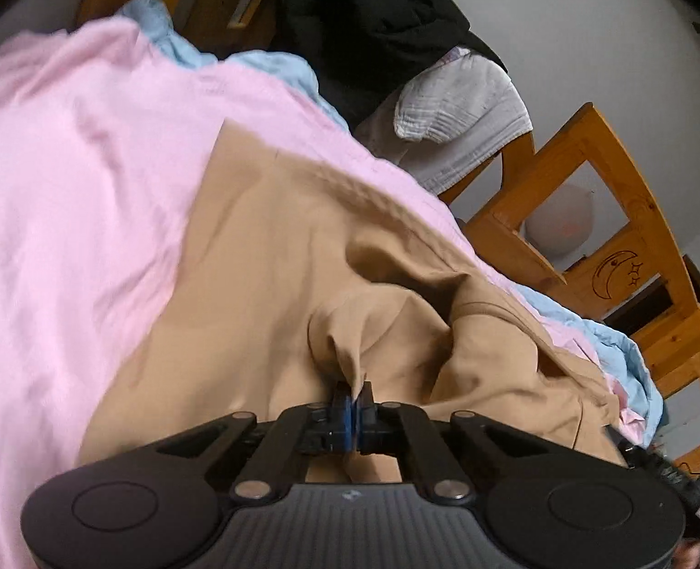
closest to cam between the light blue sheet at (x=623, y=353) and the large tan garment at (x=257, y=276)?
large tan garment
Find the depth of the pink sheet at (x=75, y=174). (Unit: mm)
117
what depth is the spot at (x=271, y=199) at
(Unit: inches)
5.8
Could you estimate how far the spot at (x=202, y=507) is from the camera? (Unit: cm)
4.8
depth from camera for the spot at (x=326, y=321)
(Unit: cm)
15.5
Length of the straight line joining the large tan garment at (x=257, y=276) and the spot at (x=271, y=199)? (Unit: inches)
1.6
